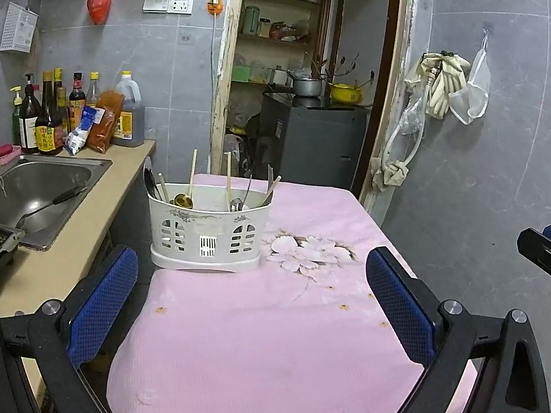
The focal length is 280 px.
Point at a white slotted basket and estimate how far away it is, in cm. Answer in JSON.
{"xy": [205, 236], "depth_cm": 40.1}
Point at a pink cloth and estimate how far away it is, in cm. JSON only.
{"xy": [270, 352], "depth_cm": 30.0}
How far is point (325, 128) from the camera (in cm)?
145.8
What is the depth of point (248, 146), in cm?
208.9
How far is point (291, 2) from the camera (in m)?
2.039
